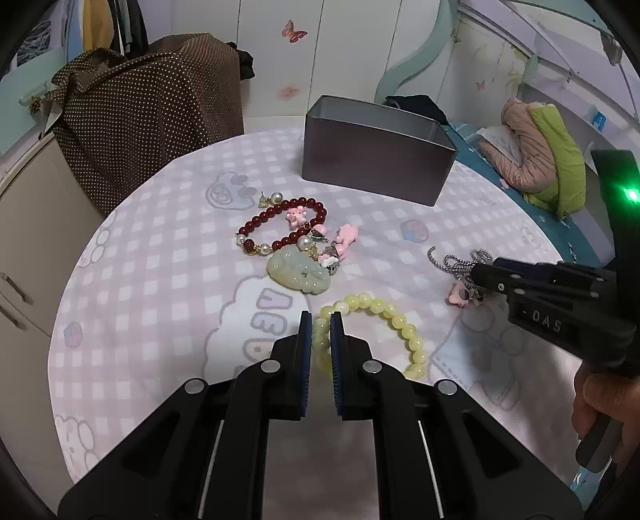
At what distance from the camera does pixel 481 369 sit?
0.422 ft

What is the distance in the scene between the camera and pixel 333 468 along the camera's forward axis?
0.296 feet

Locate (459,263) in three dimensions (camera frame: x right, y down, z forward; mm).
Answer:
(119, 5, 187)

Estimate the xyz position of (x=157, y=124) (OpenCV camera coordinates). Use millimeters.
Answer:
(-392, -320, 427)

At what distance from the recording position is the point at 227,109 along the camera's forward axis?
66.3 centimetres

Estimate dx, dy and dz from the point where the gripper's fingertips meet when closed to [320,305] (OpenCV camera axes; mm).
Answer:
(0, -5, 22)

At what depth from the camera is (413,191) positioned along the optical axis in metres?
0.224

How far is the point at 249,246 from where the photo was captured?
0.169m

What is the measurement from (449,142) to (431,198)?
0.063 m

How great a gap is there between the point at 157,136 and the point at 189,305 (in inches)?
21.72

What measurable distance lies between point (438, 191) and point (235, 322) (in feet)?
0.701

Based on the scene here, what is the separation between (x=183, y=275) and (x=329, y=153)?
160 mm

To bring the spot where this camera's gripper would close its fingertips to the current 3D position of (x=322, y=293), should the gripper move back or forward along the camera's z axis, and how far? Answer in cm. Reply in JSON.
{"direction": "forward", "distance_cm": 2.7}

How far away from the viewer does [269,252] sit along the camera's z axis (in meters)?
0.174

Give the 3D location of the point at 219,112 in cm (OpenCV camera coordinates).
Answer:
(-30.4, -43.8, 60.3)

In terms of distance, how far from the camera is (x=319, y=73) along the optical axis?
1.009 meters

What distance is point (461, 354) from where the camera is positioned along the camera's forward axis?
136mm

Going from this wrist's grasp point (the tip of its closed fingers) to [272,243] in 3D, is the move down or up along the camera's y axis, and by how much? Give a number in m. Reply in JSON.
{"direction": "up", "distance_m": 0.045}

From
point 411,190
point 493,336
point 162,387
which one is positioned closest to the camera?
point 162,387

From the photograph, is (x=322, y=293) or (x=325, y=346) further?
(x=322, y=293)

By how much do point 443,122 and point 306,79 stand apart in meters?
0.751

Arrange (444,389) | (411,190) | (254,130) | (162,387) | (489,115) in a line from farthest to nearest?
(489,115), (254,130), (411,190), (162,387), (444,389)

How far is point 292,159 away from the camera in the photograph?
0.857 feet

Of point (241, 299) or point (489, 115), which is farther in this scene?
point (489, 115)

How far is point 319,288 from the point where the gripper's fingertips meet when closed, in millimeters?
30

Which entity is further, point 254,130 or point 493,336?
point 254,130

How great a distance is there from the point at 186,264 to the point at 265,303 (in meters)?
0.068
